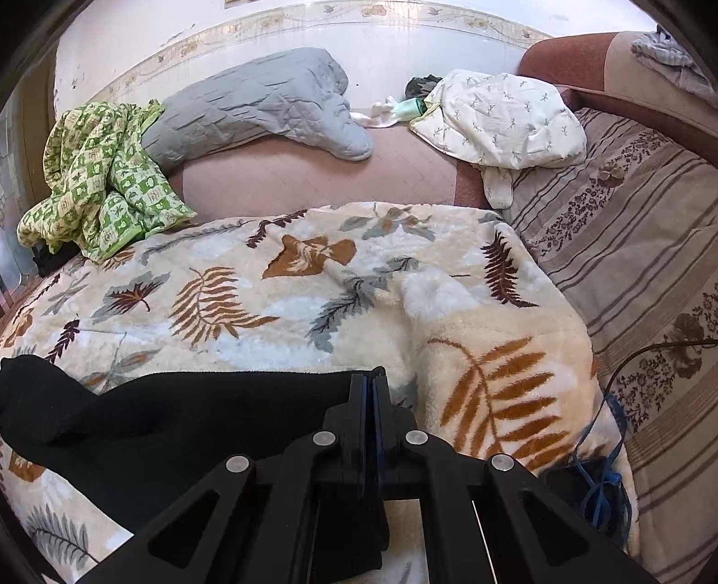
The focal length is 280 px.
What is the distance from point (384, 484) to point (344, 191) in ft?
1.807

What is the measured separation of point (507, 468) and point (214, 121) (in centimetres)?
65.1

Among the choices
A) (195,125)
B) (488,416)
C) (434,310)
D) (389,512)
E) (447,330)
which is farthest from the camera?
(195,125)

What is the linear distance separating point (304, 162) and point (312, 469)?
1.863ft

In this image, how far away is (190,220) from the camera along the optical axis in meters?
0.542

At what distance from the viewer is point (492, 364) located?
0.174 meters

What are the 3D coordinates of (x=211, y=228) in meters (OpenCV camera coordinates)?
(-0.304, -0.135, 0.512)

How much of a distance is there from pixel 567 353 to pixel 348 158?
482 millimetres

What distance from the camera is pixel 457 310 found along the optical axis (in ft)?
0.667

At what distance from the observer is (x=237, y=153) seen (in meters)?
0.523

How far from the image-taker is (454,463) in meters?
0.062

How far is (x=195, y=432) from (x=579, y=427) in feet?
0.897

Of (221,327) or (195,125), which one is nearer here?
(221,327)

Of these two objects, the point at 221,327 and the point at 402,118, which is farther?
the point at 402,118

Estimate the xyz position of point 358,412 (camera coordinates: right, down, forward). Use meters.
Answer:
(0.000, 0.041, 0.090)

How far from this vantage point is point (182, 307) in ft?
1.037

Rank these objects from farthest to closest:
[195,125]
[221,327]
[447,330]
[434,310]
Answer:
[195,125] → [221,327] → [434,310] → [447,330]

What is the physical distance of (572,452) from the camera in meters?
0.144

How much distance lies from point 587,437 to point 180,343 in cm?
40.6

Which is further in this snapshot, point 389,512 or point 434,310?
point 434,310

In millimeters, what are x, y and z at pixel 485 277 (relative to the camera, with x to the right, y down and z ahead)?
(157, -20, 326)

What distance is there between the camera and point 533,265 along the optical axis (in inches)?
11.35

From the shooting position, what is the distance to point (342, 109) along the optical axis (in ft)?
1.594
